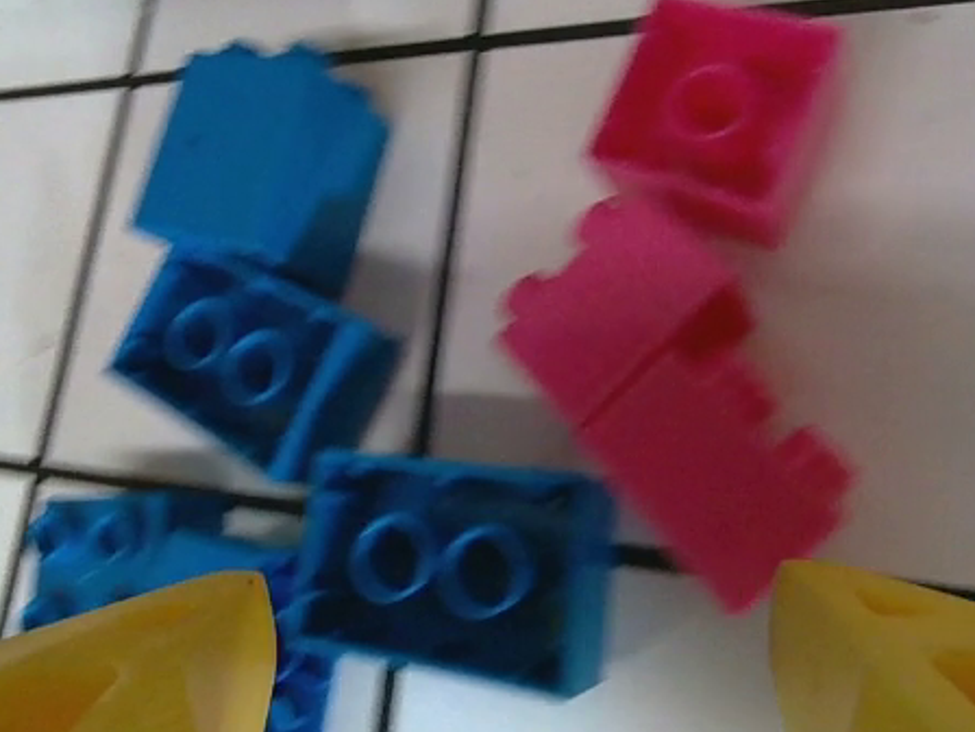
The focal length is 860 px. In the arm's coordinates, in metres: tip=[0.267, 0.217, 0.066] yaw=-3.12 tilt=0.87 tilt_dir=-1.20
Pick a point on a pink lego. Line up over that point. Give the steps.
Pink lego: at (625, 336)
Where the gripper would land: (645, 607)
Error right in the image ≈ 0.008 m (measured in the arm's xy plane; from this camera angle, the point appears left of the landing spot)
Error up in the image ≈ 0.036 m
Image right, in the arm's axes = (cos(yaw), sin(yaw)) = (cos(-3.12), sin(-3.12)) = (-1.000, -0.022)
Image up, in the arm's axes = (-sin(yaw), cos(yaw)) = (0.022, -1.000)
Move = error right * image right + error up * image up = 0.008 * (-1.000, -0.022) + 0.036 * (0.022, -1.000) = (-0.007, -0.036) m
Goal = tip + move = (0.267, 0.217) + (-0.007, -0.036) = (0.260, 0.181) m
Distance to move = sqrt((-0.007)^2 + (-0.036)^2) = 0.037 m
Already lined up (within 0.02 m)? 0.037 >= 0.02, so no
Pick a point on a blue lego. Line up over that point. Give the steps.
Blue lego: at (451, 565)
Where the gripper would land: (645, 607)
Error right in the image ≈ -0.025 m
Error up in the image ≈ 0.007 m
Image right, in the arm's axes = (cos(yaw), sin(yaw)) = (cos(-3.12), sin(-3.12)) = (-1.000, -0.022)
Image up, in the arm's axes = (-sin(yaw), cos(yaw)) = (0.022, -1.000)
Move = error right * image right + error up * image up = -0.025 * (-1.000, -0.022) + 0.007 * (0.022, -1.000) = (0.025, -0.006) m
Goal = tip + move = (0.267, 0.217) + (0.025, -0.006) = (0.292, 0.211) m
Distance to move = sqrt(0.025^2 + (-0.006)^2) = 0.026 m
Already lined up (within 0.02 m)? 0.026 >= 0.02, so no
